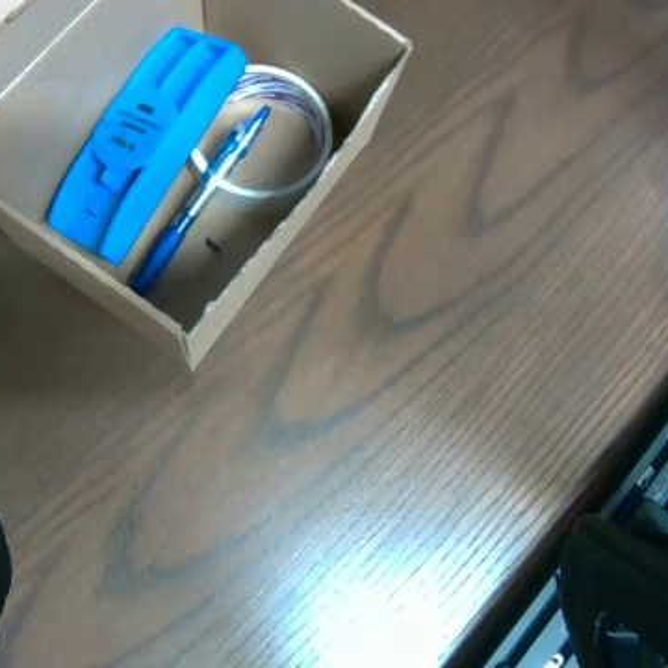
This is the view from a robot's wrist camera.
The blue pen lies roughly 12.3 inches from the fingertips.
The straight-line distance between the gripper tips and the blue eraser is 11.5 inches.
